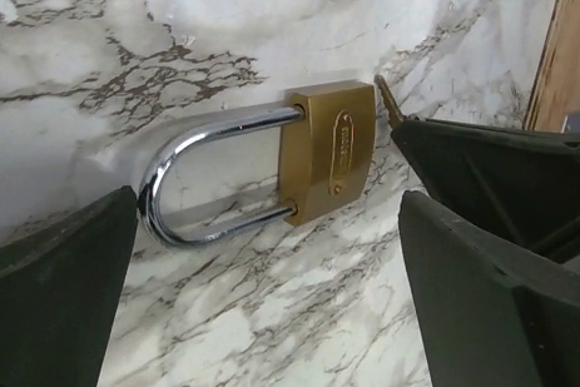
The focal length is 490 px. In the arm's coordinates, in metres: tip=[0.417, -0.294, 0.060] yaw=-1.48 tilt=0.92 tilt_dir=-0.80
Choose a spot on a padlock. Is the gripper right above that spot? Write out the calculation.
Padlock: pixel (326, 119)
Where the gripper would land: (191, 166)
Offset right in the image ≈ 0.055 m
Offset up in the image ≈ 0.008 m
Image right, in the arm's axes = (cos(yaw), sin(yaw)) = (cos(-1.48), sin(-1.48)) = (0.091, -0.996)
Image up, in the arm's axes = (-sin(yaw), cos(yaw)) = (0.996, 0.091)
Move = offset right × image right + offset up × image up = 0.055 × (0.091, -0.996) + 0.008 × (0.996, 0.091) = (0.013, -0.054) m
New position = tip + move = (0.417, -0.294) + (0.013, -0.054) = (0.430, -0.348) m
Length of the move = √(0.013² + (-0.054)²) = 0.056 m
Lined up (within 0.02 m)? 0.056 ≥ 0.02, so no
